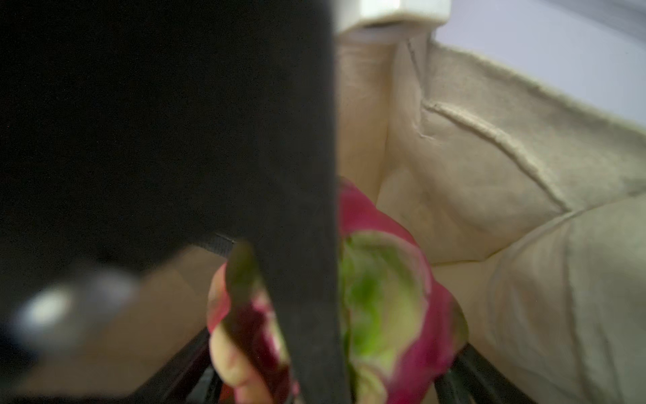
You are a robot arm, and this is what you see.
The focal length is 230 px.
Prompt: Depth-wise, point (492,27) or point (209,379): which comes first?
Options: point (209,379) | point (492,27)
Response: point (209,379)

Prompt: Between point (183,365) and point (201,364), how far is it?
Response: 9 mm

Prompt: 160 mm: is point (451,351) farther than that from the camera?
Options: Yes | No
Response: No

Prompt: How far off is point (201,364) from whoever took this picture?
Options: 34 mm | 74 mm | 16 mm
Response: 74 mm

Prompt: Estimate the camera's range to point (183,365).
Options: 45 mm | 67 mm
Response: 67 mm

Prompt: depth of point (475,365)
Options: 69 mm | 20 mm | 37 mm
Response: 69 mm

